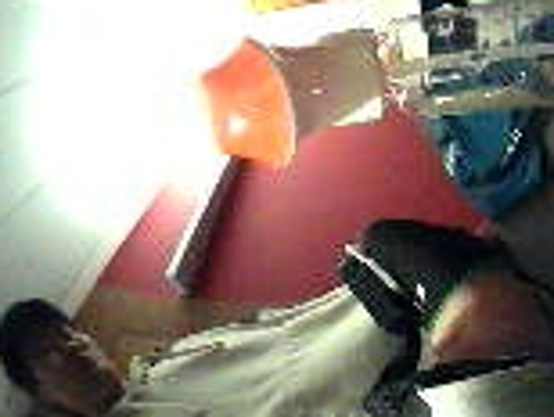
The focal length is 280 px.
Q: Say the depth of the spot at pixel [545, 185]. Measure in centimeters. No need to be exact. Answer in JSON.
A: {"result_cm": 25}
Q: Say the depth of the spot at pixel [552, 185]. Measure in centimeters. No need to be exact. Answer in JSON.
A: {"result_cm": 23}
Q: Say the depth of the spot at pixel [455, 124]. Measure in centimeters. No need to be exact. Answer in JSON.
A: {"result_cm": 38}
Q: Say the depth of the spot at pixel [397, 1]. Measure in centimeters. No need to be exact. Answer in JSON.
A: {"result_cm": 53}
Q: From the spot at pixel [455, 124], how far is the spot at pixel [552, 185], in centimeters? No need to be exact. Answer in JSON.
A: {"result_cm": 19}
